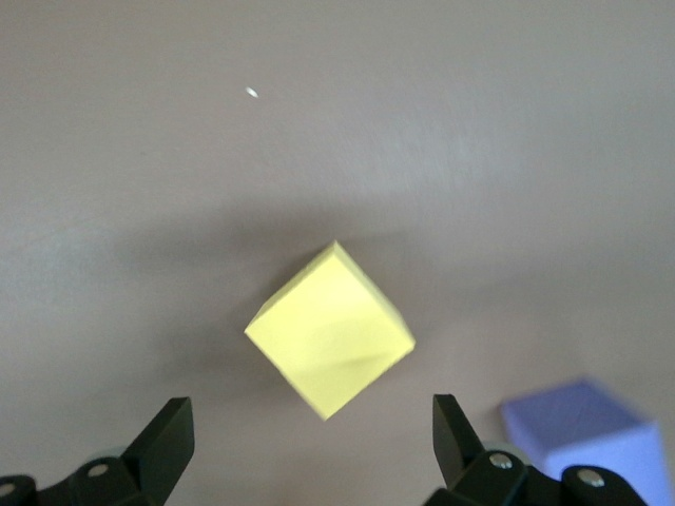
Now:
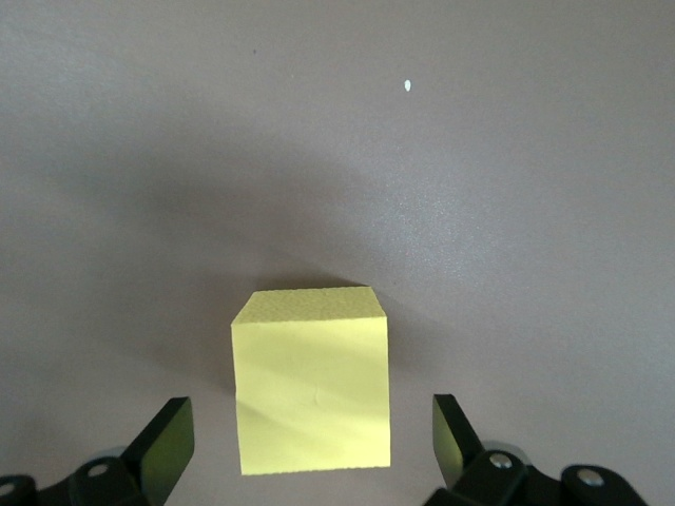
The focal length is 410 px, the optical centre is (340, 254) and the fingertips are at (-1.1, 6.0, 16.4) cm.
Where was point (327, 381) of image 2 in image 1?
[331, 323]
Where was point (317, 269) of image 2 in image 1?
[293, 255]
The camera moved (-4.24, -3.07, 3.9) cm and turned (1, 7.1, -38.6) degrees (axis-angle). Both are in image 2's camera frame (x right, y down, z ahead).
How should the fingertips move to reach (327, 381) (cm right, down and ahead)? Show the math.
In image 1: (331, 323)
Lens distortion: small
Corrected for the turn = (331, 323) rotated by (-1, -7.1, 38.6) degrees = (239, 293)
Parallax in x = 239 − 327 = -88 px
Pixels from centre = 239 − 340 = -101 px
Depth = (focal length × move right − pixels from centre × move ahead) ÷ parallax = (410 × (-4.24) − (-101) × 3.9) ÷ (-88) = (-1738.4 − (-393.9)) ÷ (-88) = -1344.5 ÷ (-88) = 15.3 cm
Right of the camera = (x − centre x) × depth ÷ focal length = (327 − 340) × 15.3 ÷ 410 = -0.5 cm
Down from the camera = (y − centre y) × depth ÷ focal length = (381 − 254) × 15.3 ÷ 410 = 4.7 cm
From the fingertips = (right, down, depth) − fingertips = (-0.5, 4.7, 15.3) − (-1.1, 6.0, 16.4) = (0.6, -1.3, -1.1) cm
Between the fingers? maybe
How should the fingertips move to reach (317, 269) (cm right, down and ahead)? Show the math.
In image 1: (293, 255)
Lens distortion: small
Corrected for the turn = (293, 255) rotated by (-1, -7.1, 38.6) degrees = (252, 215)
Parallax in x = 252 − 317 = -65 px
Pixels from centre = 252 − 340 = -88 px
Depth = (focal length × move right − pixels from centre × move ahead) ÷ parallax = (410 × (-4.24) − (-88) × 3.9) ÷ (-65) = (-1738.4 − (-343.2)) ÷ (-65) = -1395.2 ÷ (-65) = 21.5 cm
Right of the camera = (x − centre x) × depth ÷ focal length = (317 − 340) × 21.5 ÷ 410 = -1.2 cm
Down from the camera = (y − centre y) × depth ÷ focal length = (269 − 254) × 21.5 ÷ 410 = 0.8 cm
From the fingertips = (right, down, depth) − fingertips = (-1.2, 0.8, 21.5) − (-1.1, 6.0, 16.4) = (-0.1, -5.2, 5.1) cm
Between the fingers? no
